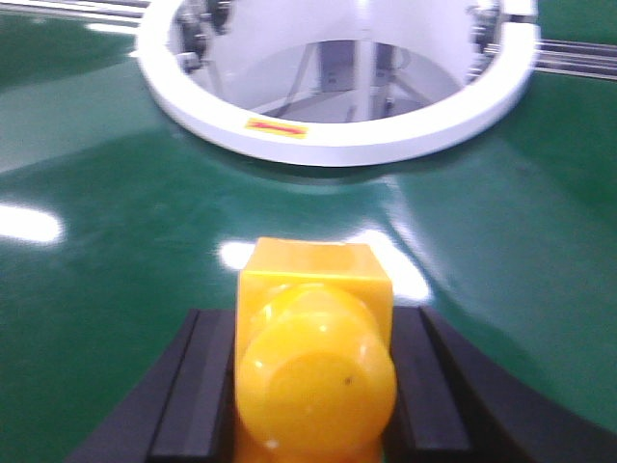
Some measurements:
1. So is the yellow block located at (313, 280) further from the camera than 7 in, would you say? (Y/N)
N
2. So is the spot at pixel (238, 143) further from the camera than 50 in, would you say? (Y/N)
N
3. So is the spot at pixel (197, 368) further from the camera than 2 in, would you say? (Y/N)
Y
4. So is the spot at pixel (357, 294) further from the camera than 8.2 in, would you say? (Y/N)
N
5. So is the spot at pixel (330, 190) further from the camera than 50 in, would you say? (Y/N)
N
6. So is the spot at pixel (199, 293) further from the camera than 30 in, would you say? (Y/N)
N
